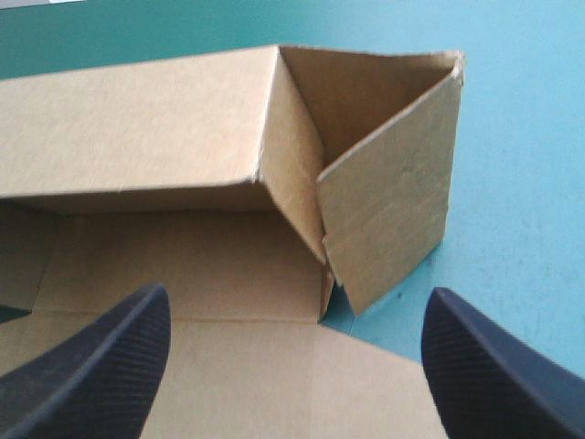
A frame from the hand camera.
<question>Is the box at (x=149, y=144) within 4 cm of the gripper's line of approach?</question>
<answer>No</answer>
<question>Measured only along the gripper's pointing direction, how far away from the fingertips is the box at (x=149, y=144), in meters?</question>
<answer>Approximately 0.177 m</answer>
